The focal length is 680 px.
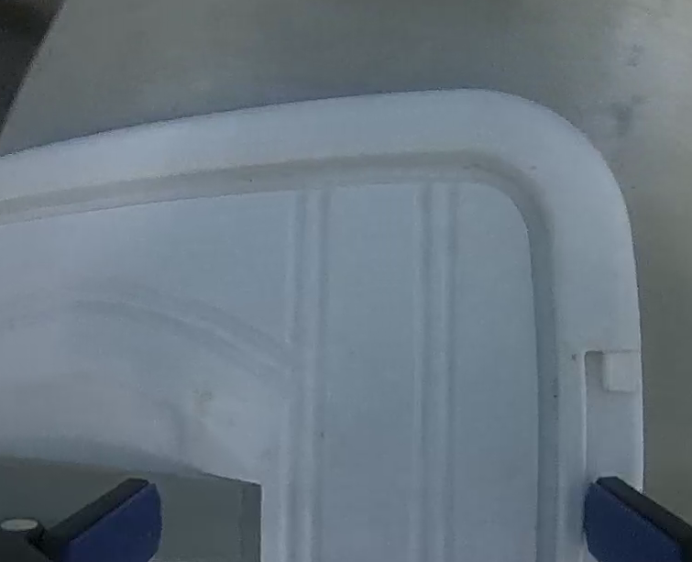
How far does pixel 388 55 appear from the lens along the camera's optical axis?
227 mm

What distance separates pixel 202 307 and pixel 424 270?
0.194ft

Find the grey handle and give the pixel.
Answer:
[205, 521]

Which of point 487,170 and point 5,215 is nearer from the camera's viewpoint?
point 487,170

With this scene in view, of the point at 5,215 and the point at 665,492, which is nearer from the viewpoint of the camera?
the point at 665,492

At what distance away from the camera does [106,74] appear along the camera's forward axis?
0.858 feet

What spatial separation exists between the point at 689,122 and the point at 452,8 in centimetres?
9.0

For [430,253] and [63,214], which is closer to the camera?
[430,253]

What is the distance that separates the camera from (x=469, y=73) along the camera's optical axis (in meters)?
0.217

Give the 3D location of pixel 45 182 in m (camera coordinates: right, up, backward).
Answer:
(-0.092, 0.031, -0.193)

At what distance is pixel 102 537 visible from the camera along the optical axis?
0.330 ft

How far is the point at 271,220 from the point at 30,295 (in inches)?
3.22

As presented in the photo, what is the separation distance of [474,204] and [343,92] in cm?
8.7

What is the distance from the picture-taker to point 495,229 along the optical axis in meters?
0.160

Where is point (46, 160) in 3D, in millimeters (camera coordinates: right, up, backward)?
(-93, 38, -195)

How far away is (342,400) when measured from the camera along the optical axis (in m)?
0.163

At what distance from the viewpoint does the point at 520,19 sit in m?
0.216

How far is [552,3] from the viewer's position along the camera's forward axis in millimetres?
215
